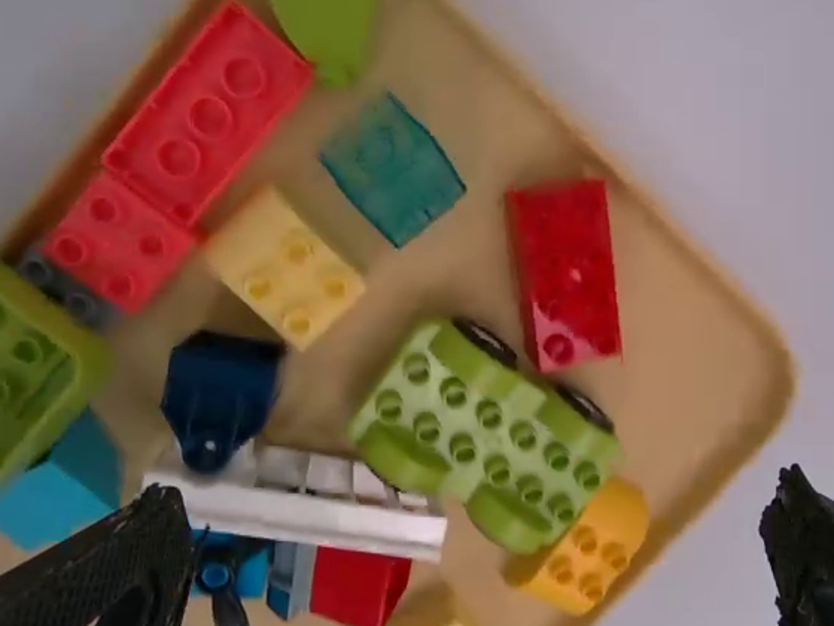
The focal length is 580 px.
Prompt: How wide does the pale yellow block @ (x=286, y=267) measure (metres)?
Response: The pale yellow block @ (x=286, y=267): about 0.03 metres.

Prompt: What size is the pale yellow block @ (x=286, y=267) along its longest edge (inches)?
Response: Maybe 2 inches.

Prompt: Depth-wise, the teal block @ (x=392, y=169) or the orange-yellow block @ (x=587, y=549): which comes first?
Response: The closer one is the teal block.

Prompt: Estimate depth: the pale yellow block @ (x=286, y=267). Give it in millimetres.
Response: Looks like 188 millimetres.

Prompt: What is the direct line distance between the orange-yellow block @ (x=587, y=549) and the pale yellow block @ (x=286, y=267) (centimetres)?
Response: Somewhere around 16 centimetres.

